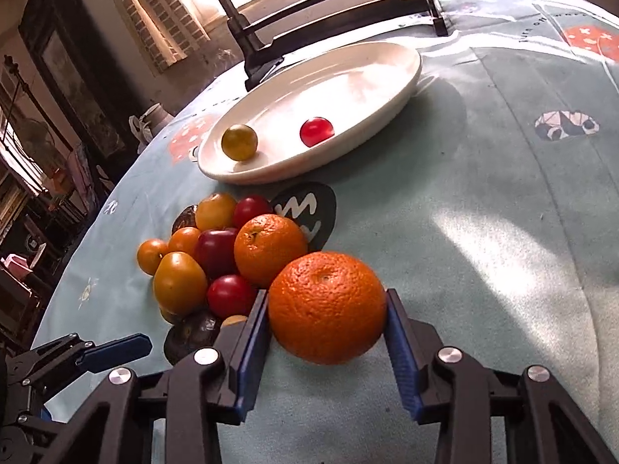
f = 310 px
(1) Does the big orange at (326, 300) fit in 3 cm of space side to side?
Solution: no
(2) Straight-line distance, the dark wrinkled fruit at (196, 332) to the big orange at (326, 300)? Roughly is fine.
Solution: Roughly 11 cm in a straight line.
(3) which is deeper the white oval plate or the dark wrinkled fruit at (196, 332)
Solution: The more distant is the white oval plate.
